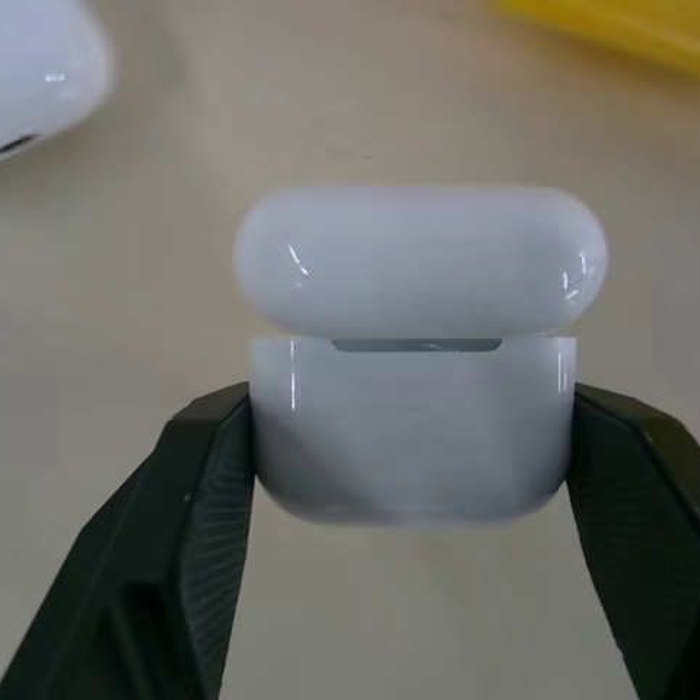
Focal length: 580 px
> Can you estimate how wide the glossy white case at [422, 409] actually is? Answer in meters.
0.05 m.
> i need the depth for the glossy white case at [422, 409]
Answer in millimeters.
83 mm.
